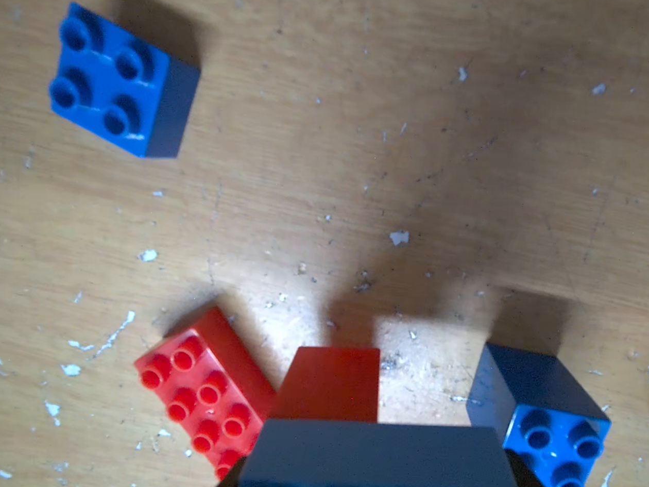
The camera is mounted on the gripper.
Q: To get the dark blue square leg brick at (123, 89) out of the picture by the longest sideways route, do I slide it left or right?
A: right
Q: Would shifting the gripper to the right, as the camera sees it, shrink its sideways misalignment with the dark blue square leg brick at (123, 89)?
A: no
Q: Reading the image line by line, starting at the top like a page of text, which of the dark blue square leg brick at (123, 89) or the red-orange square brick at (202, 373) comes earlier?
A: the dark blue square leg brick
